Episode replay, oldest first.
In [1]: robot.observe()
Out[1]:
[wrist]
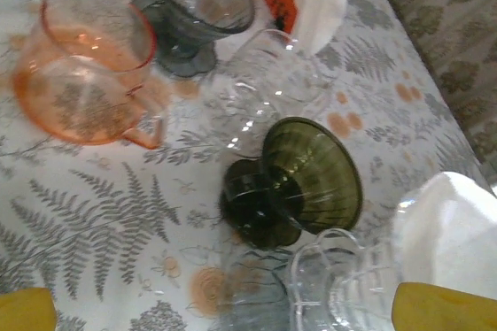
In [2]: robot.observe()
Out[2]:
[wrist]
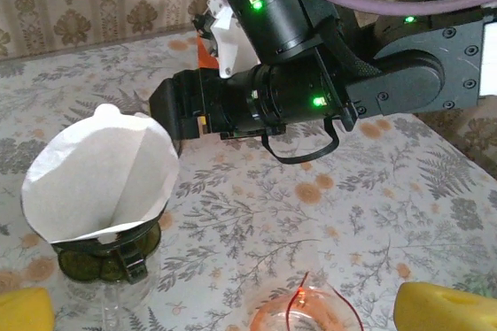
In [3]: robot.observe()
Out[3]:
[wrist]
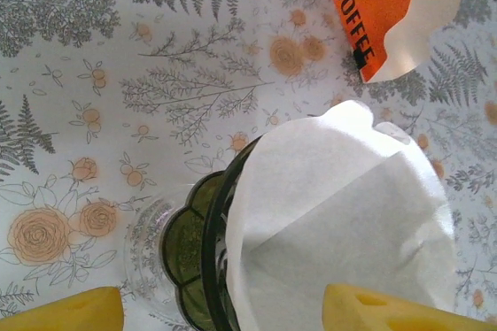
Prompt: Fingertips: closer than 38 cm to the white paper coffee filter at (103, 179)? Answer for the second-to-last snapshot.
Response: yes

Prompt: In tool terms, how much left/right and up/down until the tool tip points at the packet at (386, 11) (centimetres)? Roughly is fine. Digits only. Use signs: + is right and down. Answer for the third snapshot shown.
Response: (17, -7)

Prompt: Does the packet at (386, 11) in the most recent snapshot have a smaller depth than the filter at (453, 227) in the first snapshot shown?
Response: no

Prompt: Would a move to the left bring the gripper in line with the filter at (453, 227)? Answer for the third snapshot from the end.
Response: no

